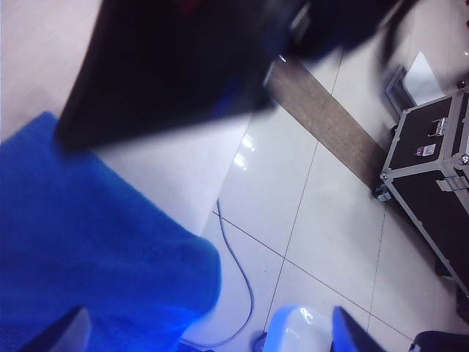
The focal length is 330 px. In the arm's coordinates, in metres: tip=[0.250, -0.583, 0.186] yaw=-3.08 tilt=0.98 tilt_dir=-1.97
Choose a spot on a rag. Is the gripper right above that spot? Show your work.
Rag: at (94, 248)
Going straight down, the gripper lands at: (105, 298)
Gap right in the picture ~ -0.009 m
Gap up in the picture ~ 0.027 m
Picture right, in the arm's axes = (cos(yaw), sin(yaw)) = (cos(-3.08), sin(-3.08)) = (-0.998, -0.062)
Picture up, in the arm's axes = (-sin(yaw), cos(yaw)) = (0.062, -0.998)
Move = gap right * picture right + gap up * picture up = -0.009 * (-0.998, -0.062) + 0.027 * (0.062, -0.998) = (0.011, -0.026) m
New position = tip + move = (0.250, -0.583) + (0.011, -0.026) = (0.261, -0.609) m
Distance to move = sqrt(0.011**2 + (-0.026)**2) = 0.028 m
Lined up (within 0.02 m)? 0.028 >= 0.02, so no
